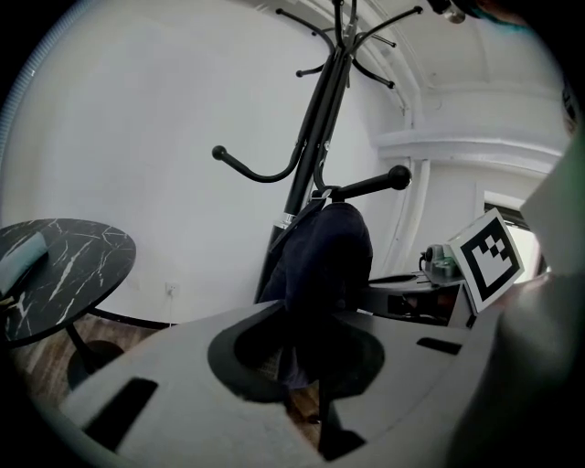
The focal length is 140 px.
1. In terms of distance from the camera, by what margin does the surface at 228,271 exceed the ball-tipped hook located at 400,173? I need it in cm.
71.9 centimeters.
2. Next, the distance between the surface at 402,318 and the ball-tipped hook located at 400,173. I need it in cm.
13.1 centimeters.
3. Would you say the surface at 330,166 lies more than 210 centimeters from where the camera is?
No.
